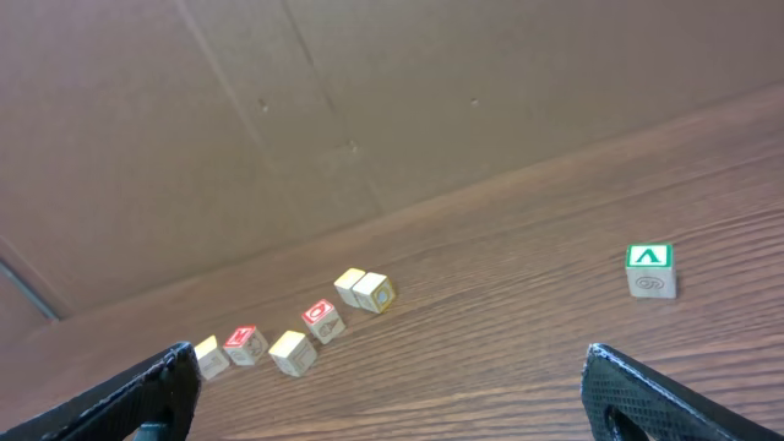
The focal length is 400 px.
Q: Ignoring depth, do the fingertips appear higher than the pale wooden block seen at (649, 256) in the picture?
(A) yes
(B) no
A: (B)
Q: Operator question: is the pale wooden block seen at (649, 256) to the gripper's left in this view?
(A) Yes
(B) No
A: (B)
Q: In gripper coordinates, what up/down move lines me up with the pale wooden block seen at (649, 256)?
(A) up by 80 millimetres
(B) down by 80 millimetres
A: (B)
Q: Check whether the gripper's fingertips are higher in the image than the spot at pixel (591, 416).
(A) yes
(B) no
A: (A)
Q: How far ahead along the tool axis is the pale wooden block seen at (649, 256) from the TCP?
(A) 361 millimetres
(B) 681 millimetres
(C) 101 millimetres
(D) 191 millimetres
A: (D)
